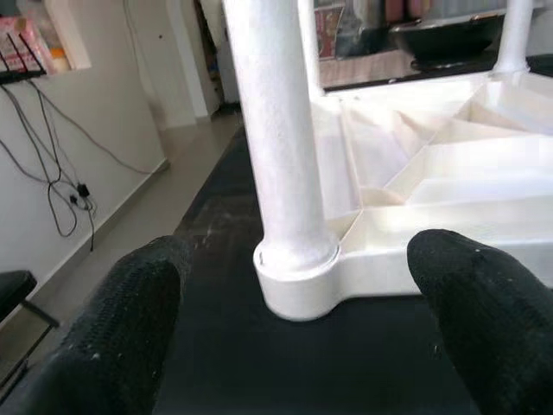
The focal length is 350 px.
> What depth would a depth sensor at the camera report for pixel column 488, row 255? No need to be exact.
0.08m
> Now determine: pixel column 239, row 73 or pixel column 360, row 345, which is farther from the camera?
pixel column 360, row 345
> Which is closest to the camera between pixel column 328, row 341 and pixel column 487, row 257?
pixel column 487, row 257
> What's the depth of pixel column 179, row 293 in this frame? No need to be exact.
0.09m
> In the actual world, pixel column 239, row 73 is how far from pixel column 179, row 293? No need to be exact.
0.11m
> How far away does pixel column 518, row 354 sit from the point where this was shot? No need to be exact.
0.06m
> Taking depth into account, what's the distance between pixel column 487, row 257 and pixel column 518, row 354? No need to be exact.
0.02m
